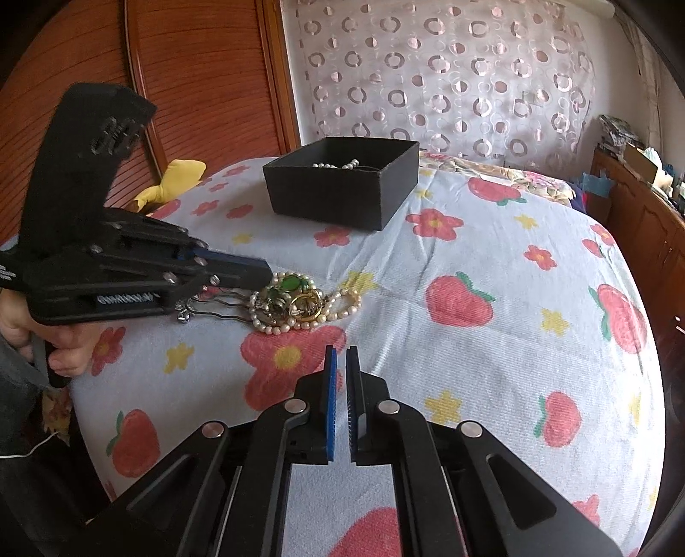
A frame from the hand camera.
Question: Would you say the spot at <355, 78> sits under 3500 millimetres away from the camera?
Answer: yes

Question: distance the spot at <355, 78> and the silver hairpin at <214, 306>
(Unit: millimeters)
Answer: Straight line: 2159 millimetres.

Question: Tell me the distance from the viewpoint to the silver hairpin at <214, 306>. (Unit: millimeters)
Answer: Depth: 185 millimetres.

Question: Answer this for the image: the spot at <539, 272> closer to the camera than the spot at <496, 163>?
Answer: yes

